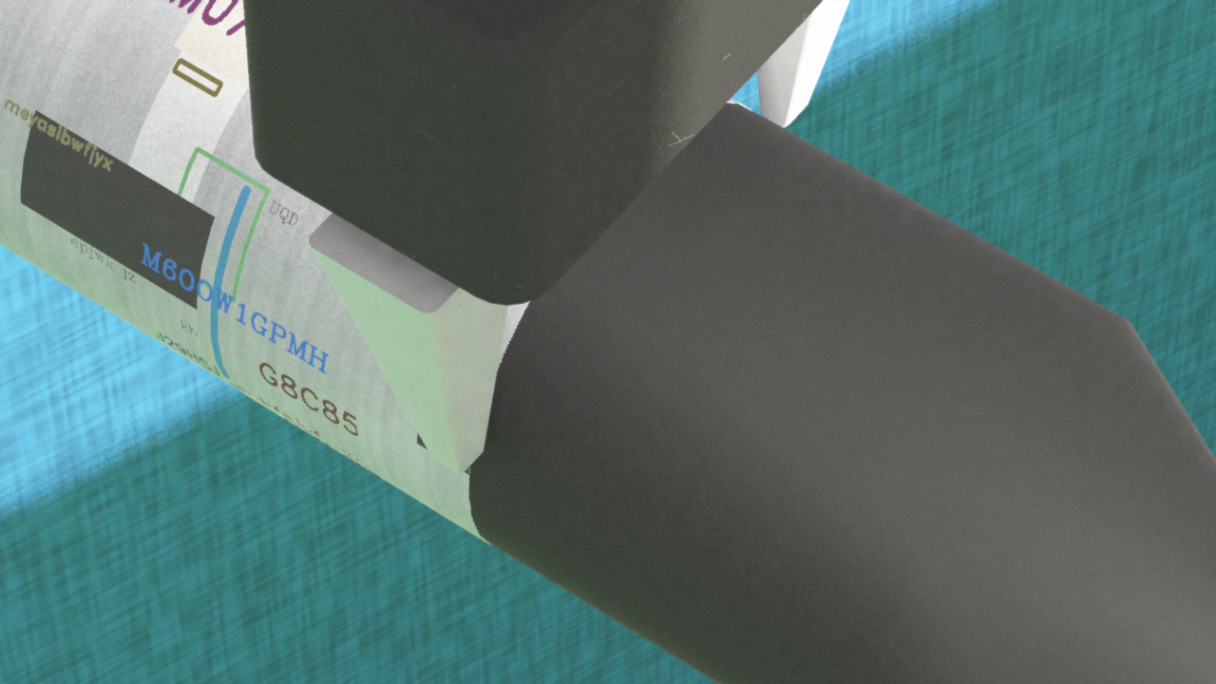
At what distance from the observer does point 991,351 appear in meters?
0.72

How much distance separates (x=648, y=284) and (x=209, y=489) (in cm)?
66.8

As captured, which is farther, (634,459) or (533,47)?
(634,459)

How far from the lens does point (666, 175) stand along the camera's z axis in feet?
2.45

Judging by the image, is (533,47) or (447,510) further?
(447,510)

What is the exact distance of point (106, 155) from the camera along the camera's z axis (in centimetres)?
77.3

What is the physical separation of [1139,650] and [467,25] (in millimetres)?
168

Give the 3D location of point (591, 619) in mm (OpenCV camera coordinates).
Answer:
(-6, 97, 1572)

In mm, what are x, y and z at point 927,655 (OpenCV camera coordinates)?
(51, 50, 720)

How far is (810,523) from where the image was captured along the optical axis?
0.72 m

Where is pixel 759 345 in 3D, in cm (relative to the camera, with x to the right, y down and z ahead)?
(2.5, 0.1, 72.7)

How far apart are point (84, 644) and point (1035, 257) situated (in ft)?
1.27

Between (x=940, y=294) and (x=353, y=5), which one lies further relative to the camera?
(x=940, y=294)

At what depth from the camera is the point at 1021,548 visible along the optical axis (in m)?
0.71

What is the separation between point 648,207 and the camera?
74.1cm

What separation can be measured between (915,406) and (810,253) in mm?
34

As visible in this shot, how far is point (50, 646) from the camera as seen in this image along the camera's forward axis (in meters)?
1.39

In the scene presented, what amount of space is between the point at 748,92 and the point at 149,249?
26.00 inches

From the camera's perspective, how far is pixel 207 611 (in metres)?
1.43

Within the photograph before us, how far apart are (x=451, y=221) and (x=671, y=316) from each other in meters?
0.08

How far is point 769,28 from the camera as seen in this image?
0.69 meters
